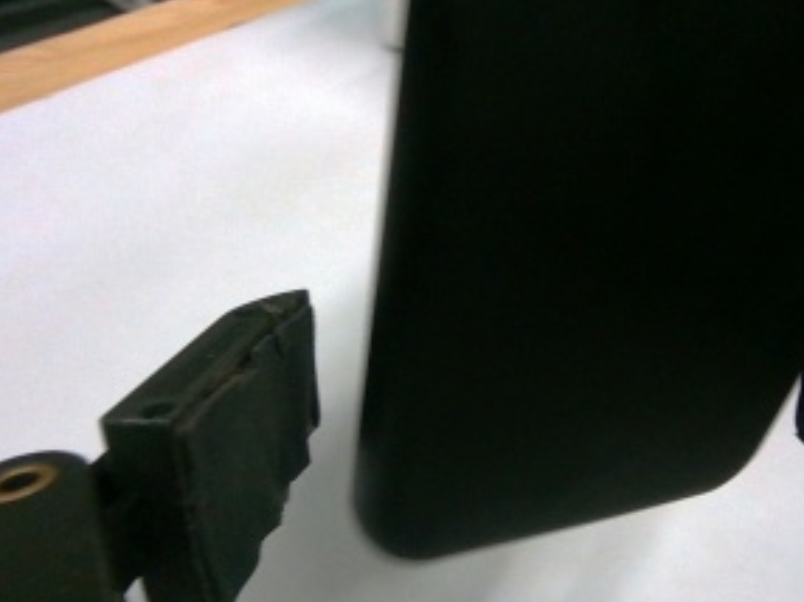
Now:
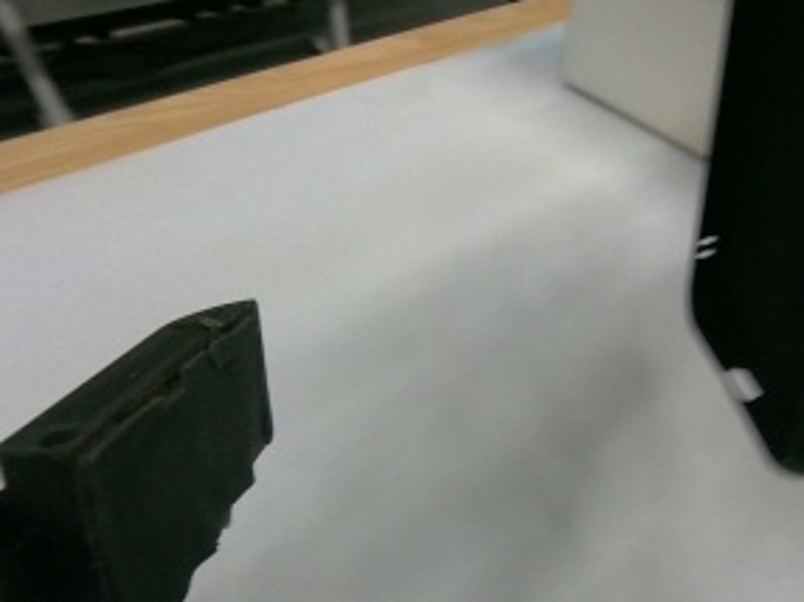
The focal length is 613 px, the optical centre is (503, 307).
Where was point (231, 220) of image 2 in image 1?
out of view
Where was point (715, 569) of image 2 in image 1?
[578, 558]
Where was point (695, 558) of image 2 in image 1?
[559, 551]
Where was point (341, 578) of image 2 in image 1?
out of view
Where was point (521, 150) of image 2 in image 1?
[343, 127]
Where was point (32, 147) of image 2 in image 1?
out of view
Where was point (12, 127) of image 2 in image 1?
out of view
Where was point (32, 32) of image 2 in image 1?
out of view
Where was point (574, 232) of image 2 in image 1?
hidden
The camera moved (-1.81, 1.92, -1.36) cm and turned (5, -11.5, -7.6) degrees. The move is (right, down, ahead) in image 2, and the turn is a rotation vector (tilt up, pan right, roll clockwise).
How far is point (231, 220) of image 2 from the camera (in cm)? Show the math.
In image 1: out of view, so can't triangulate
Estimated depth ≈ 31.0 cm
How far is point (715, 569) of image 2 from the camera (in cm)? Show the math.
In image 1: (578, 558)
Lens distortion: small
Corrected for the turn = (578, 558) rotated by (-5, 11.5, 7.6) degrees = (672, 652)
Disparity in y = 652 - 569 = 83 px
Pixels from centre = 652 - 307 = 345 px
Depth = (focal length × move down - pixels from centre × move ahead) / disparity = (613 × 1.92 - 345 × (-1.36)) / 83 = (1176.96 - (-469.2)) / 83 = 1646.16 / 83 = 19.8 cm
